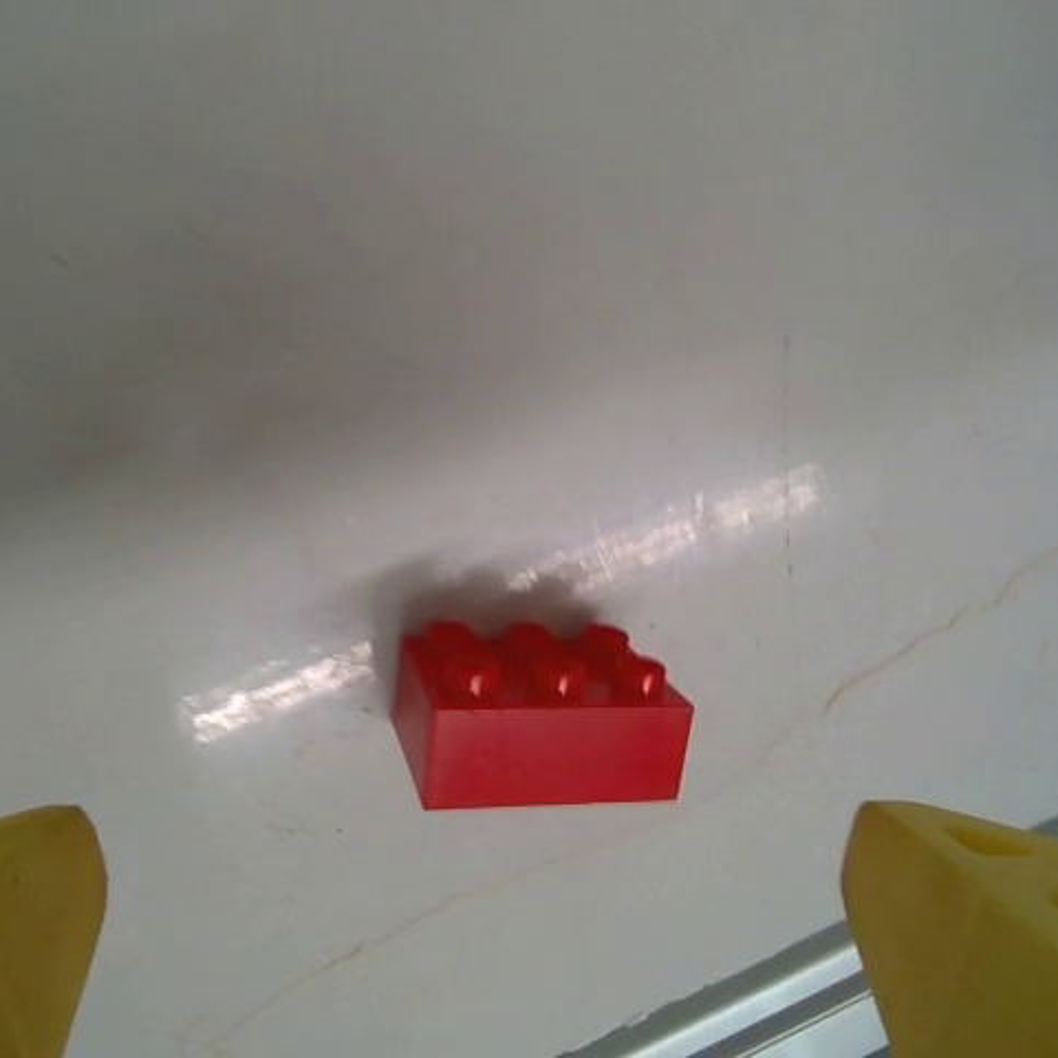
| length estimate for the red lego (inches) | 2.1 |
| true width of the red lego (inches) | 1.3 |
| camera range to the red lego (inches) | 5.7 |
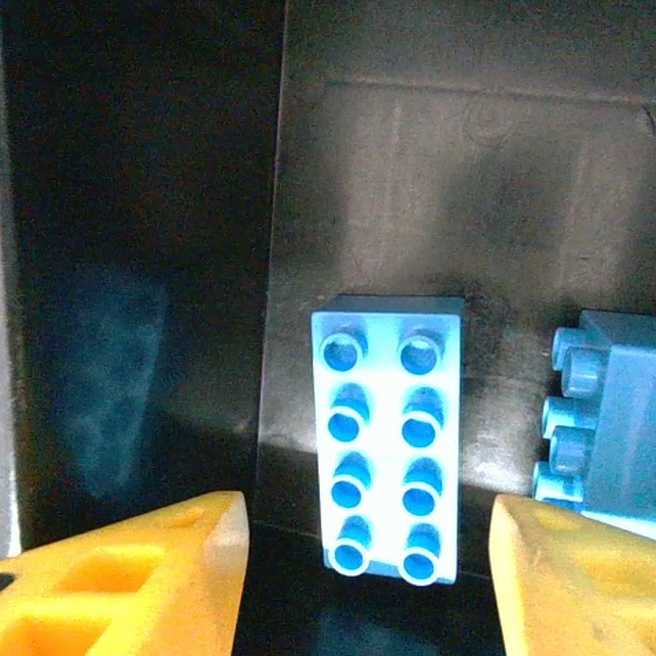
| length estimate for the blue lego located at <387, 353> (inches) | 2.5 |
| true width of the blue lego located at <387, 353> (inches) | 1.2 |
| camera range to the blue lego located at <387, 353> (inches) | 4.3 |
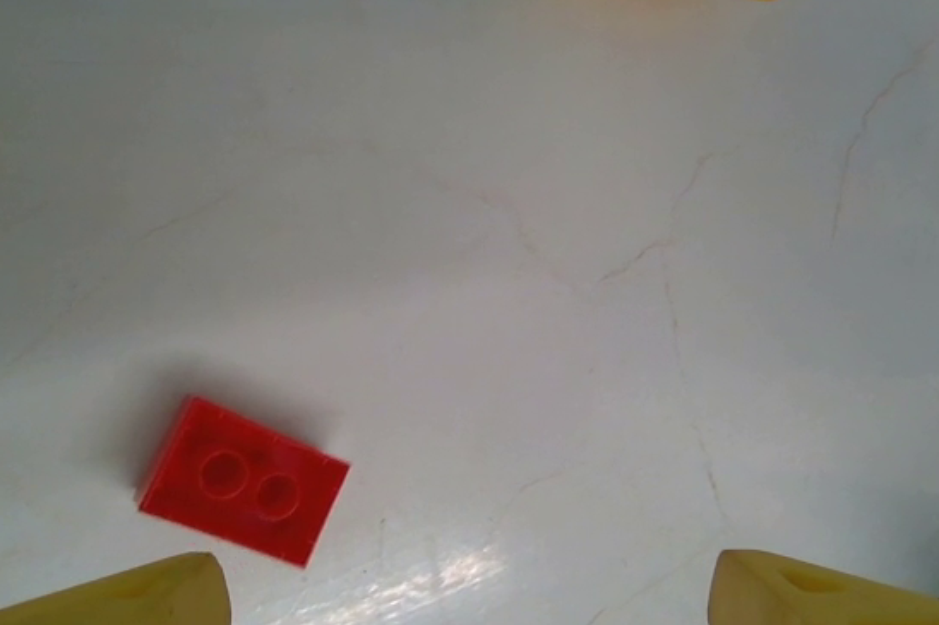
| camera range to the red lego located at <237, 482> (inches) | 7.1 |
